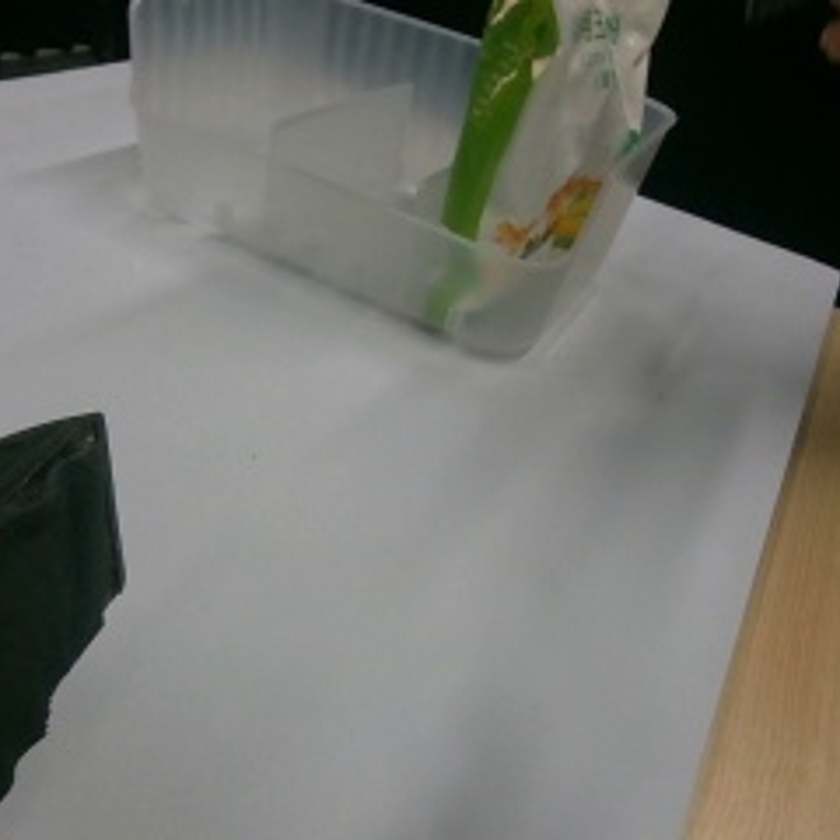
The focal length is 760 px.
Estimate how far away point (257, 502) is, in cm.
24.3
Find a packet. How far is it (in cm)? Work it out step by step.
Pixel: (558, 106)
Edge pixels: (471, 101), (638, 139)
Size in the image = √((638 − 471)² + (139 − 101)²) = 171 px
True size ≈ 7.1 cm
Depth = focal length × true size / size in the image = 760 × 7.1 / 171 = 31.6 cm
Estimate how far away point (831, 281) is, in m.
0.478
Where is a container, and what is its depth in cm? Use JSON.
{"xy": [264, 75], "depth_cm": 43.1}
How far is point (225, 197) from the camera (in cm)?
35.2
